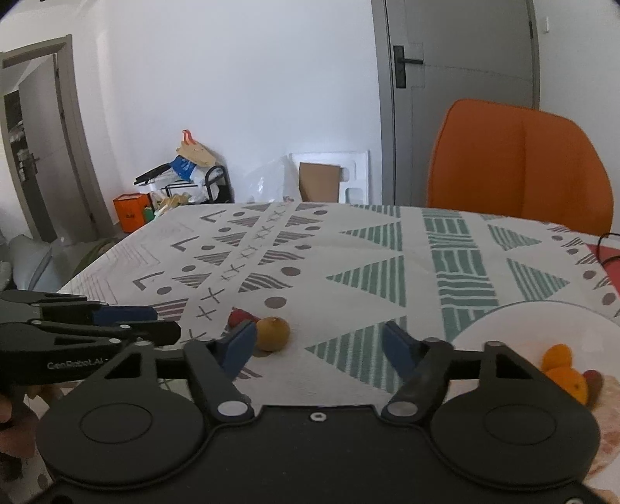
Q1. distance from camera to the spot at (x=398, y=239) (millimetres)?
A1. Looking through the camera, the spot at (x=398, y=239) is about 314 mm away.

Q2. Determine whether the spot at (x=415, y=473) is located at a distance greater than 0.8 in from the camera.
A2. yep

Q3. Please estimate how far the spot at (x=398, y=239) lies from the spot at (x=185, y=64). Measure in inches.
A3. In the real scene, the spot at (x=398, y=239) and the spot at (x=185, y=64) are separated by 75.8 in, point to point.

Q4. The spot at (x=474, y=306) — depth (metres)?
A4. From the viewpoint of this photo, the spot at (x=474, y=306) is 0.215 m away.

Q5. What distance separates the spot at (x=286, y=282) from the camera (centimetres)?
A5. The spot at (x=286, y=282) has a depth from the camera of 26.5 cm.

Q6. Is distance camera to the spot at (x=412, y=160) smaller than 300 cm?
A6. yep

